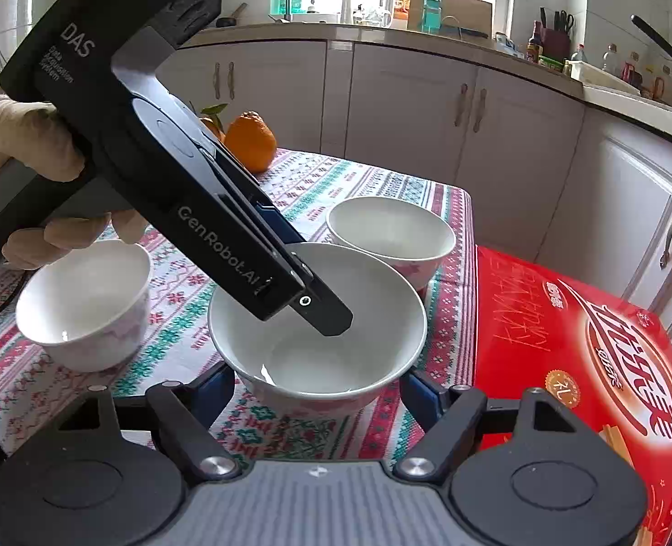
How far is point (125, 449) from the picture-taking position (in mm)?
51

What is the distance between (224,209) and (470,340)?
229mm

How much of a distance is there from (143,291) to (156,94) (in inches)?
4.78

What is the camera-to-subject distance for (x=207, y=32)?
908mm

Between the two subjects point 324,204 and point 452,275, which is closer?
point 452,275

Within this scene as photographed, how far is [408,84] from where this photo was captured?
2.986ft

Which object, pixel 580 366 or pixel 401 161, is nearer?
pixel 580 366

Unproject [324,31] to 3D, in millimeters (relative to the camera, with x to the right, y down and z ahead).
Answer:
(-24, -743, 847)

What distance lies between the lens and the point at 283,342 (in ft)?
0.586

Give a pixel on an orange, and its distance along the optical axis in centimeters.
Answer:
(252,141), 45.3 centimeters

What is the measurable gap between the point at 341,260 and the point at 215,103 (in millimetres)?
1182

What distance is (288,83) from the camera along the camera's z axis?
996 mm

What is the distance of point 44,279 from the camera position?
18.8cm

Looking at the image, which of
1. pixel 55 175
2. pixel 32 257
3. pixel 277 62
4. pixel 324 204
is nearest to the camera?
pixel 55 175

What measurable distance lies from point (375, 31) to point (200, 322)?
3.188 feet

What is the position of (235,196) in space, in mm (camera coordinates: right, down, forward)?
(-38, -30, 123)

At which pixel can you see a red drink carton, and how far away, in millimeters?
(579, 355), 260 millimeters

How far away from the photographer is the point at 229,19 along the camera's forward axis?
4.078 ft

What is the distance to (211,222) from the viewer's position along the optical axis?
9.1 cm
